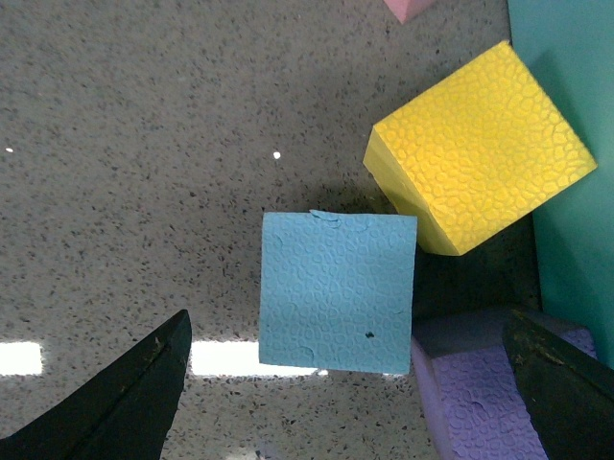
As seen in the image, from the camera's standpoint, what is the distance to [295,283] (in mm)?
143

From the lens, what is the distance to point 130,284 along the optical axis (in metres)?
0.210

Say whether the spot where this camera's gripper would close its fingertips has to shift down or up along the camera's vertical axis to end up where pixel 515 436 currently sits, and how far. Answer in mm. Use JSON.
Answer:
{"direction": "down", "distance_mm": 50}

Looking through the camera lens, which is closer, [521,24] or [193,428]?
[521,24]

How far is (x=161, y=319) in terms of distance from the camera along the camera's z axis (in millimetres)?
208

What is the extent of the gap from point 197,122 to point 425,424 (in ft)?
0.657

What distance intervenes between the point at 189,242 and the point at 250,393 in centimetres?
8.7

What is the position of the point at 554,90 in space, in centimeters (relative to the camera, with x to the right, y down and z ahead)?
(10.1, -5.9, 15.5)

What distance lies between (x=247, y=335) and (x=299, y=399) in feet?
0.140

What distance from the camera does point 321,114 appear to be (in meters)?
0.204

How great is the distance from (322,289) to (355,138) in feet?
0.312

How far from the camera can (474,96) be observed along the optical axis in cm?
13.4

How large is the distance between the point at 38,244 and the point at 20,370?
0.235 ft

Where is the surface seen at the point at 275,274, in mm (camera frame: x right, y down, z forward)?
(-12, 15, 144)

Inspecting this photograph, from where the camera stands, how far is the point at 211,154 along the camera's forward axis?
0.685 ft

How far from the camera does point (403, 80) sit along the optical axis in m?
0.199

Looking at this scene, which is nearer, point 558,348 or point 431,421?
point 558,348

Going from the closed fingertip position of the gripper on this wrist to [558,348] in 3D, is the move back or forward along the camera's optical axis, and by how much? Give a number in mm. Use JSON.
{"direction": "back", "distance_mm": 18}

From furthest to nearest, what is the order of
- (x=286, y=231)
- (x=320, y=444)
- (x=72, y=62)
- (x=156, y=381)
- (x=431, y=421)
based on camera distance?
(x=72, y=62)
(x=320, y=444)
(x=431, y=421)
(x=286, y=231)
(x=156, y=381)

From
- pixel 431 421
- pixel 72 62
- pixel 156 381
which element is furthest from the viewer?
pixel 72 62

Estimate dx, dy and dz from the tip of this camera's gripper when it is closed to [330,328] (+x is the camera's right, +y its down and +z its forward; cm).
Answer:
(0.1, 1.2, 4.0)

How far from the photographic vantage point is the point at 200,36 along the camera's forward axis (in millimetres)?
212

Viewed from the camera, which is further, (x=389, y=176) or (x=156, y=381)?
(x=389, y=176)

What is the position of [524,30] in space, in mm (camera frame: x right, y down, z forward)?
(101, -95, 176)

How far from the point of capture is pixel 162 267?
0.209 metres

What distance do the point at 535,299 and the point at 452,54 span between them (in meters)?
0.131

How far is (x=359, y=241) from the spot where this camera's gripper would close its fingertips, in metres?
0.046
